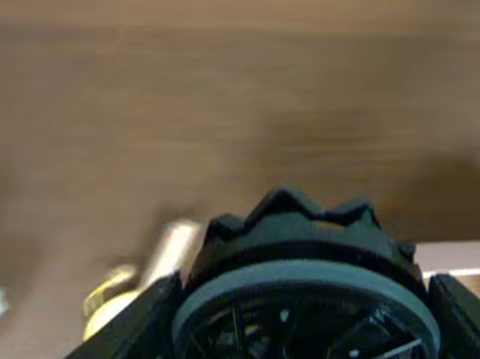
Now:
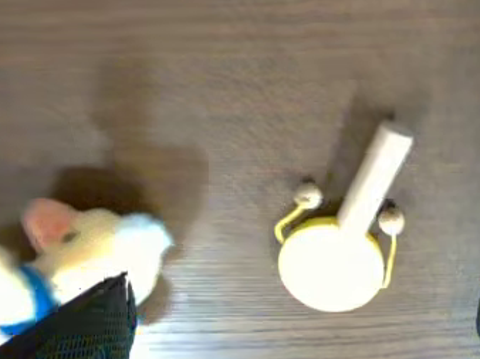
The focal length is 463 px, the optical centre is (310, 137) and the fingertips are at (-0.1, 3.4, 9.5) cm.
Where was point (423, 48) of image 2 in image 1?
[206, 173]
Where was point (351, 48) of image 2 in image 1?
[158, 172]
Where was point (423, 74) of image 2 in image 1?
[207, 190]
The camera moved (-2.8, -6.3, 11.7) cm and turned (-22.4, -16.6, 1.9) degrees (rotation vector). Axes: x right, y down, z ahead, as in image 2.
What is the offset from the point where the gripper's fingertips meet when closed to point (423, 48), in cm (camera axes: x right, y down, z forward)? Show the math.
Same point in image 1: (206, 173)
Lens distortion: small
Without the rotation = (206, 173) rotated by (22.4, 16.6, -1.9) degrees = (340, -12)
Shift in x = 340 − 423 = -83 px
Pixels from centre = 340 − 310 = 30 px
Depth = (focal length × move right − pixels from centre × move ahead) / shift = (463 × (-2.8) − 30 × 11.7) / (-83) = (-1296.4 − 351) / (-83) = -1647.4 / (-83) = 19.8 cm
Right of the camera = (x − centre x) × depth / focal length = (423 − 310) × 19.8 / 463 = 4.8 cm
Down from the camera = (y − centre y) × depth / focal length = (48 − 137) × 19.8 / 463 = -3.8 cm
From the fingertips = (right, down, depth) − fingertips = (4.8, -3.8, 19.8) − (-0.1, 3.4, 9.5) = (4.9, -7.2, 10.3) cm
Between the fingers? no
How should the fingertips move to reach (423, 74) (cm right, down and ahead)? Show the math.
Same point in image 1: (207, 190)
Lens distortion: small
Without the rotation = (207, 190) rotated by (22.4, 16.6, -1.9) degrees = (342, 6)
Shift in x = 342 − 423 = -81 px
Pixels from centre = 342 − 310 = 32 px
Depth = (focal length × move right − pixels from centre × move ahead) / shift = (463 × (-2.8) − 32 × 11.7) / (-81) = (-1296.4 − 374.4) / (-81) = -1670.8 / (-81) = 20.6 cm
Right of the camera = (x − centre x) × depth / focal length = (423 − 310) × 20.6 / 463 = 5.0 cm
Down from the camera = (y − centre y) × depth / focal length = (74 − 137) × 20.6 / 463 = -2.8 cm
From the fingertips = (right, down, depth) − fingertips = (5.0, -2.8, 20.6) − (-0.1, 3.4, 9.5) = (5.1, -6.2, 11.1) cm
Between the fingers? no
